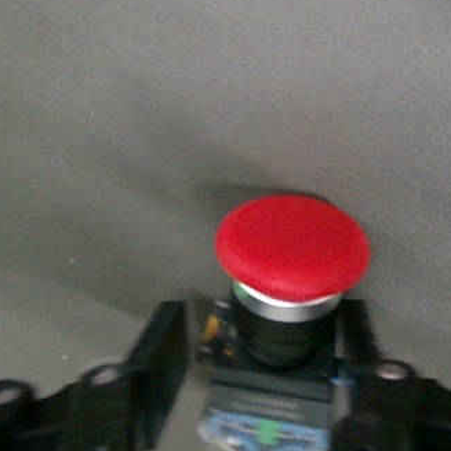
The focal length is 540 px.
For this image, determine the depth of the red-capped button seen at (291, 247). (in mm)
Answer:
130 millimetres
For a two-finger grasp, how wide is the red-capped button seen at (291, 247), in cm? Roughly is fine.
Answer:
4 centimetres
